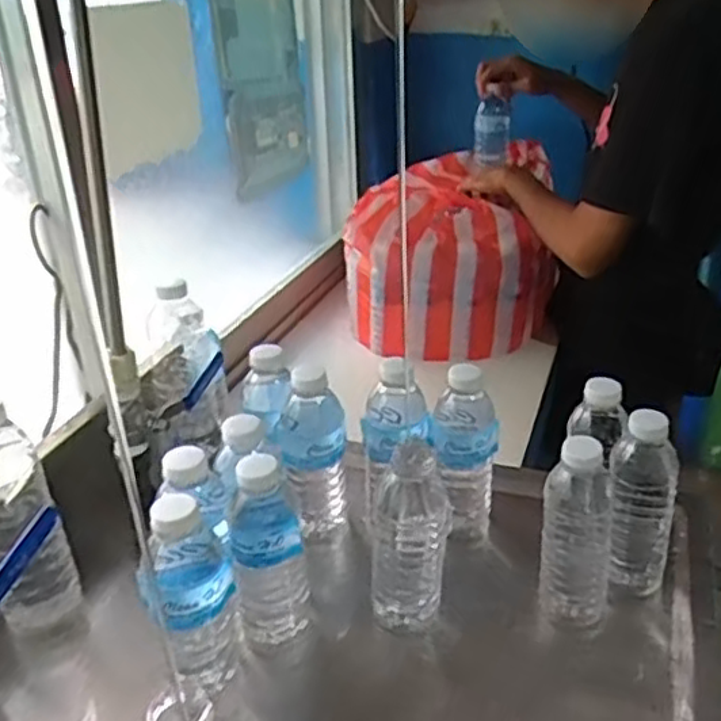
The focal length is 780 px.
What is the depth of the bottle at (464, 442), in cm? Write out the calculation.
Opposite edges: (464, 362), (464, 544)
Real size: about 17.5 cm
Size in the image = 544 - 362 = 182 px
Distance = focal length * real size / size in the image = 780 * 17.5 / 182 = 75.0 cm
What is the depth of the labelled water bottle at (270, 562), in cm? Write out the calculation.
Opposite edges: (251, 453), (283, 644)
Real size: about 15.5 cm
Size in the image = sqrt((283 - 251)^2 + (644 - 453)^2) = 194 px
Distance = focal length * real size / size in the image = 780 * 15.5 / 194 = 62.3 cm
